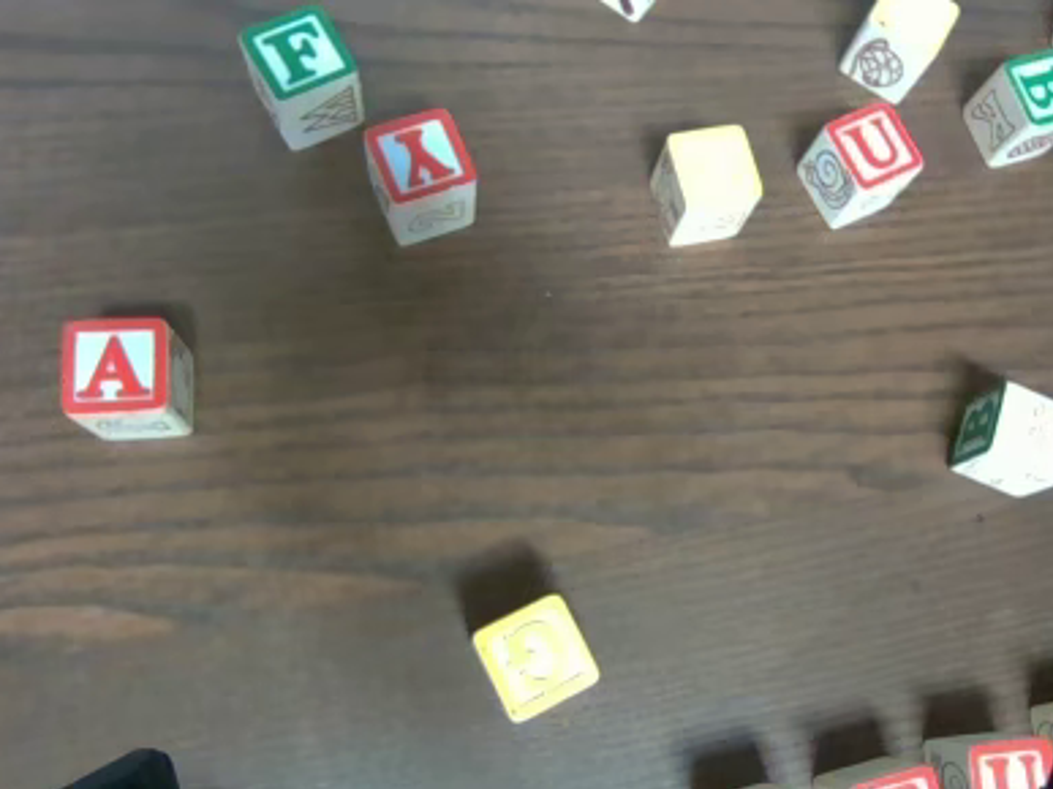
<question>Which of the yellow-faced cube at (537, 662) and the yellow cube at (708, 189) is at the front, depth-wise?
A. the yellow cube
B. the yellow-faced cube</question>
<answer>B. the yellow-faced cube</answer>
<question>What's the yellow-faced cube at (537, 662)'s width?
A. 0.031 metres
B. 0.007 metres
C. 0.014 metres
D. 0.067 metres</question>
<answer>A. 0.031 metres</answer>
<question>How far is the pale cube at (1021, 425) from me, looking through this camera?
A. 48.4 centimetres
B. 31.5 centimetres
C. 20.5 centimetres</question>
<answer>B. 31.5 centimetres</answer>
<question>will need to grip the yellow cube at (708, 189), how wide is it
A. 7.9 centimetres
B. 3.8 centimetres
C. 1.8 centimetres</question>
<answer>B. 3.8 centimetres</answer>
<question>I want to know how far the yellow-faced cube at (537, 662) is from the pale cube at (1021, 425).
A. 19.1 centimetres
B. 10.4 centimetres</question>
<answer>A. 19.1 centimetres</answer>
